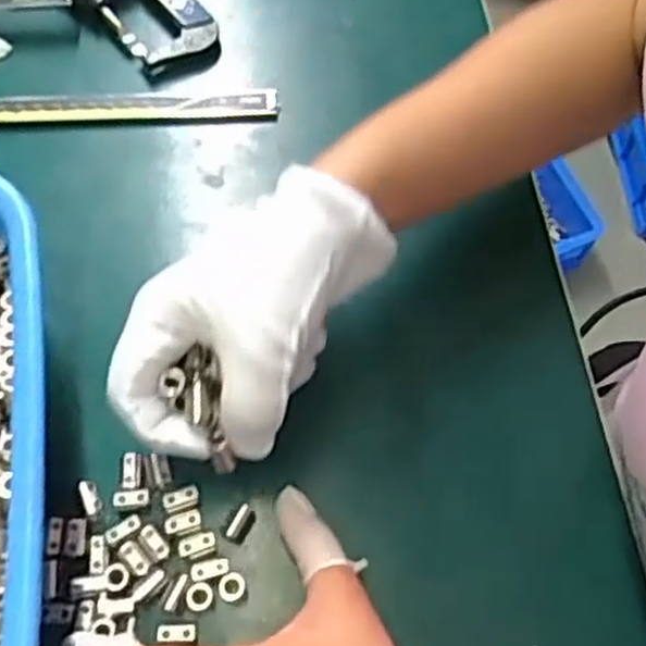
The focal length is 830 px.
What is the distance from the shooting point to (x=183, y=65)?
0.465 meters

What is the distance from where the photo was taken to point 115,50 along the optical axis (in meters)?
0.471

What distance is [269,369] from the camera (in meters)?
0.304

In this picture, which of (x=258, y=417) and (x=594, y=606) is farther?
(x=594, y=606)

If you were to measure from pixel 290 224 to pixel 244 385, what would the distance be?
0.206 feet

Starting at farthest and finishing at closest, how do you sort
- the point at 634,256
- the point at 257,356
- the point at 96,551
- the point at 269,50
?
1. the point at 634,256
2. the point at 269,50
3. the point at 96,551
4. the point at 257,356

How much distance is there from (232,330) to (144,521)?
10.3 cm

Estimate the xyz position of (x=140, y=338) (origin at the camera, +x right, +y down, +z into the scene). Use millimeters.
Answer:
(-70, 6, 321)

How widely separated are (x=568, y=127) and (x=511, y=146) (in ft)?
0.093

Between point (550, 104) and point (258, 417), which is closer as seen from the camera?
point (258, 417)

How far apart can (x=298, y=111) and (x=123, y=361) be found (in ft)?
0.667

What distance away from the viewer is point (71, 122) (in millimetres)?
447

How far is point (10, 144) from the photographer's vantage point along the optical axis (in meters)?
0.444

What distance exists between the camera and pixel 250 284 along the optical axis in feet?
1.019

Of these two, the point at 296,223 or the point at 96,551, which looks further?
the point at 96,551

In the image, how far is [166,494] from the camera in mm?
360

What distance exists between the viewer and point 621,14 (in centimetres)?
35.6

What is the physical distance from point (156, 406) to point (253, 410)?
4.1 centimetres

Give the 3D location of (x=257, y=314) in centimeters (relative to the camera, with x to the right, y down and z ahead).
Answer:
(-2.4, -0.3, 30.4)

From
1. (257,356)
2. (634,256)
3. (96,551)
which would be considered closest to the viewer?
(257,356)

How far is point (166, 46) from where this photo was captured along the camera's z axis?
1.515 ft

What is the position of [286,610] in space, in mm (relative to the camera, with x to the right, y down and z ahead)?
(-15, 116, 350)

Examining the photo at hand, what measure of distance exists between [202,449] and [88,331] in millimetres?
139
